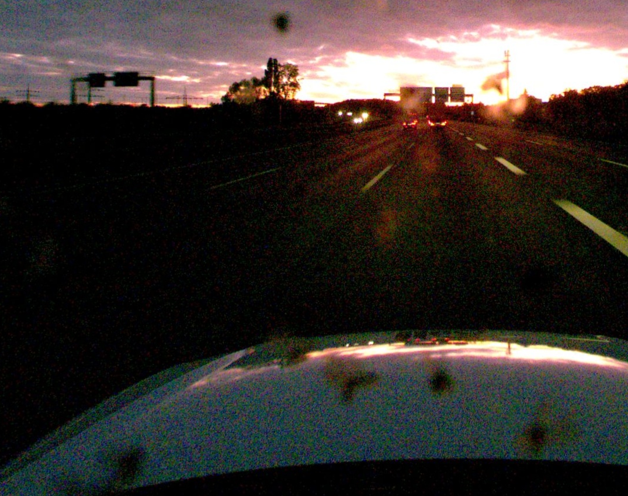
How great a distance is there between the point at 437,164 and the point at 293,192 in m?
6.77

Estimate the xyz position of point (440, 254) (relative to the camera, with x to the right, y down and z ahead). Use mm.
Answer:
(1385, 103, 6186)

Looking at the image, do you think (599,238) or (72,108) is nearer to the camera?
(599,238)

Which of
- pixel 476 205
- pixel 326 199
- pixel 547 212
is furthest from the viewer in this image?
pixel 326 199

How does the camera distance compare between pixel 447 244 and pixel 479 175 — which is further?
pixel 479 175

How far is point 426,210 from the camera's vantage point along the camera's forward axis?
30.5 feet

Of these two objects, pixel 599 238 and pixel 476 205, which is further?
pixel 476 205

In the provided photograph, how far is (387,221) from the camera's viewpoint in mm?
8414

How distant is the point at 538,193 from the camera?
34.0 ft

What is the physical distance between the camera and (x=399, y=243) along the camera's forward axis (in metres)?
6.92

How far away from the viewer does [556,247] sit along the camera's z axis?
20.2ft

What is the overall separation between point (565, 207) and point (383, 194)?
3.79m

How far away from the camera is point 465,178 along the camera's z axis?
44.1 ft

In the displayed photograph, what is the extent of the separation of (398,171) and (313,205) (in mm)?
6049

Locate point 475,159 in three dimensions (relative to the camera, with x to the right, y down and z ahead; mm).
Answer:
(5599, -2825, 18921)

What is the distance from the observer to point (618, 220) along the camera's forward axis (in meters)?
7.44

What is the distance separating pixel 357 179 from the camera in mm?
14355

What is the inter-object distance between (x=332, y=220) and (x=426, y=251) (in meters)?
2.63

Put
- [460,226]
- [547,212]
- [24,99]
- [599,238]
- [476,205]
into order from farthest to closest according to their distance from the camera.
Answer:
[24,99], [476,205], [547,212], [460,226], [599,238]

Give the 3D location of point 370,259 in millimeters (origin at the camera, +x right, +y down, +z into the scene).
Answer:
(626, 139, 6198)

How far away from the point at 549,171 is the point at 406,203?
6264 millimetres

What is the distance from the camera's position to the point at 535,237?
6777 mm

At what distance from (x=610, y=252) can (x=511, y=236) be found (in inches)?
55.3
